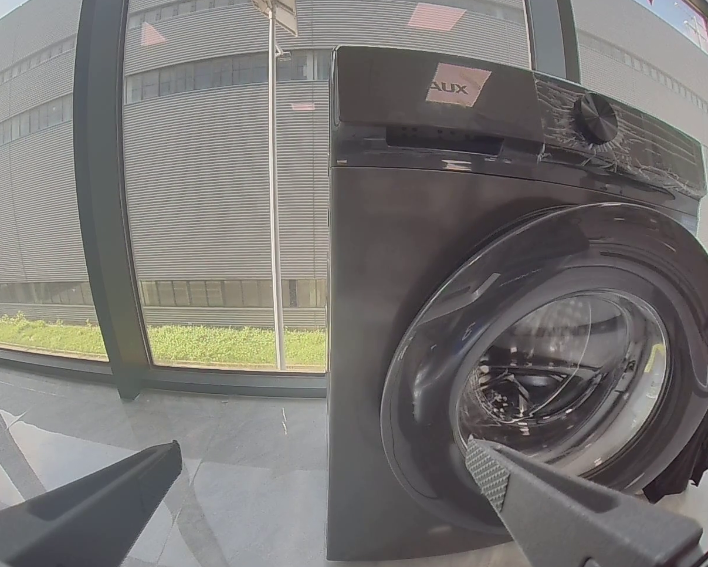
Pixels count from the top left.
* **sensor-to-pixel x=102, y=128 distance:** 70.6 cm
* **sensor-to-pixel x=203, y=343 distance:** 103.0 cm
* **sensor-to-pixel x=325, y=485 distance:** 68.8 cm
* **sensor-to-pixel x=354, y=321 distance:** 32.8 cm
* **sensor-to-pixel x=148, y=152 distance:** 82.3 cm
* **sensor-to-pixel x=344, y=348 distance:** 33.7 cm
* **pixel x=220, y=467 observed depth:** 70.3 cm
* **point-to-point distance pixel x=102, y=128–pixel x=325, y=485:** 124.6 cm
